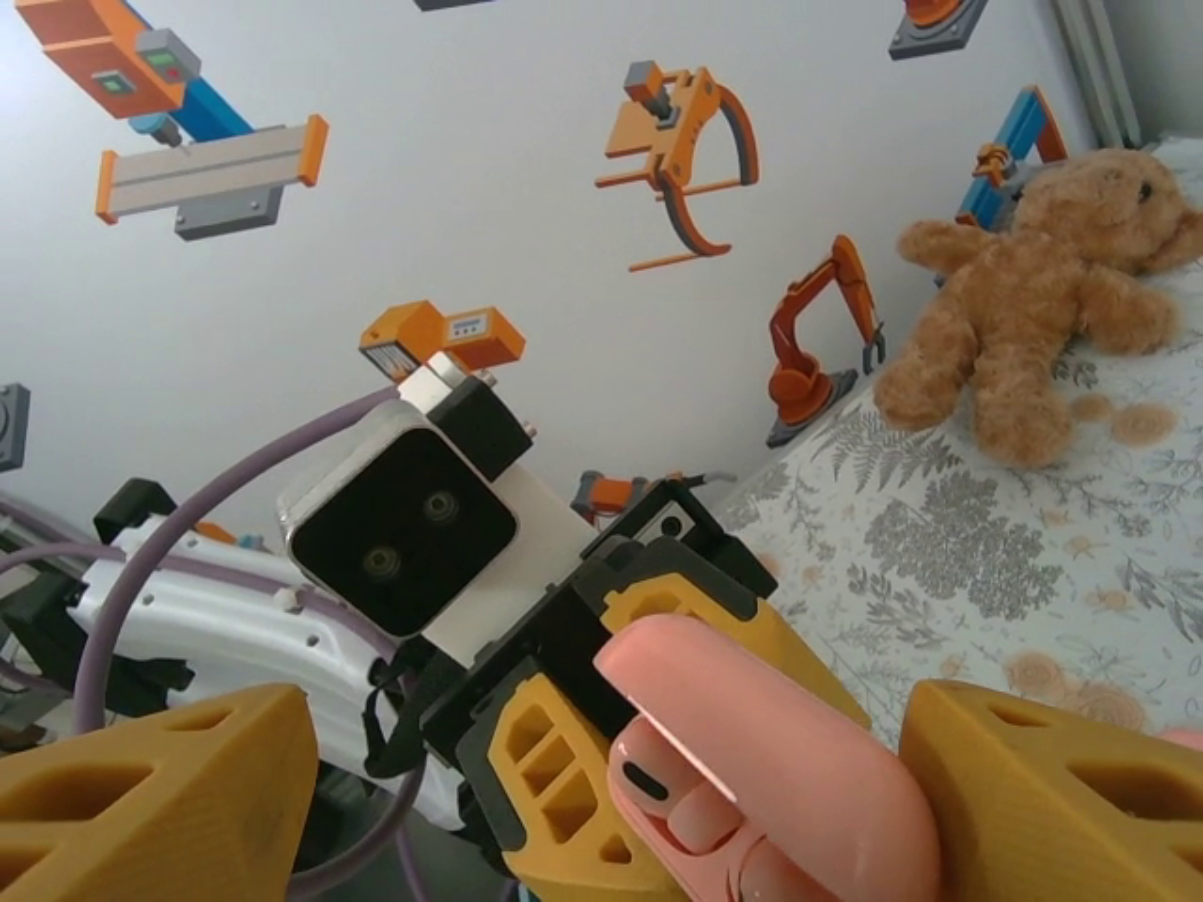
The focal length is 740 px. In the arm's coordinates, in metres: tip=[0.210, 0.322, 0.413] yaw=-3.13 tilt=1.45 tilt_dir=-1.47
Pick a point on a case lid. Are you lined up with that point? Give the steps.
Case lid: pixel (771, 752)
Going straight down, the gripper lands at: (704, 798)
Offset right in the image ≈ 0.017 m
Offset up in the image ≈ -0.007 m (measured parallel to the ground, though from here the point appears above the landing spot)
Image right, in the arm's axes = (cos(yaw), sin(yaw)) = (cos(-3.13), sin(-3.13)) = (-1.000, -0.012)
Image up, in the arm's axes = (-sin(yaw), cos(yaw)) = (0.012, -1.000)
Move = offset right · image right + offset up · image up = 0.017 · (-1.000, -0.012) + (-0.007) · (0.012, -1.000) = (-0.017, 0.007) m
Goal = tip + move = (0.210, 0.322) + (-0.017, 0.007) = (0.193, 0.329) m
Distance to move = √((-0.017)² + 0.007²) = 0.018 m
Lined up (within 0.02 m)? 0.018 < 0.02, so yes
